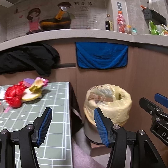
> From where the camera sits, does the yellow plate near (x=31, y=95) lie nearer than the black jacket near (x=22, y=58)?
Yes
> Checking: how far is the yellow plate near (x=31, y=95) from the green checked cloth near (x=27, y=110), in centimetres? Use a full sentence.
The yellow plate near (x=31, y=95) and the green checked cloth near (x=27, y=110) sit about 7.4 centimetres from each other.
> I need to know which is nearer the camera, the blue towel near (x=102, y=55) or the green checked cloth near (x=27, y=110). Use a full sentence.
Comparing the blue towel near (x=102, y=55) and the green checked cloth near (x=27, y=110), the smaller distance from the camera belongs to the green checked cloth.
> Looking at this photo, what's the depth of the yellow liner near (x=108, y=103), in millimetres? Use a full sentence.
The depth of the yellow liner near (x=108, y=103) is 385 millimetres.
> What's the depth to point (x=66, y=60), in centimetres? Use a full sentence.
The distance from the camera to point (x=66, y=60) is 55.0 centimetres.
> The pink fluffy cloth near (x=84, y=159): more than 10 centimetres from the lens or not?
Yes
